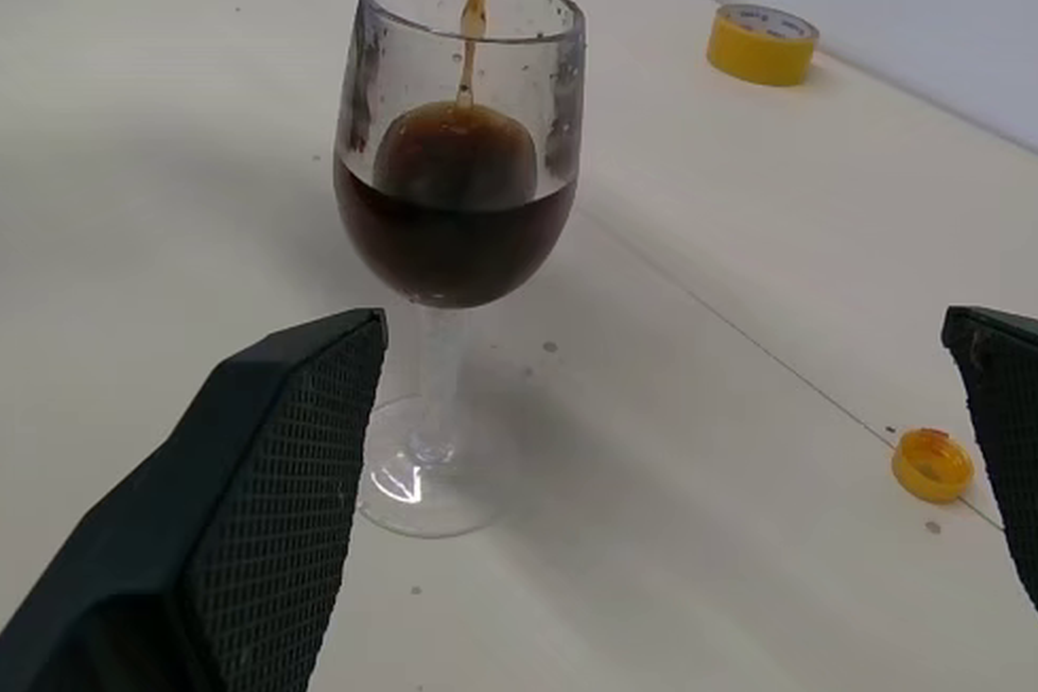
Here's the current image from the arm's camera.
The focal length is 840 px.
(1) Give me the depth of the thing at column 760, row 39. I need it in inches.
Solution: 26.3
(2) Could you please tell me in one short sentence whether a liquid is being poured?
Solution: Yes, a brown liquid is being poured.
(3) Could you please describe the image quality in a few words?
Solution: Slightly soft and grainy
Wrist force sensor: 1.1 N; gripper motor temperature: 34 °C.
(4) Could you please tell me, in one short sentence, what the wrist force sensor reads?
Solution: The wrist force sensor reads 1.1 N.
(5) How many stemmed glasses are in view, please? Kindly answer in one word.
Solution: One
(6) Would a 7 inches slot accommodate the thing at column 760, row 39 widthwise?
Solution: yes
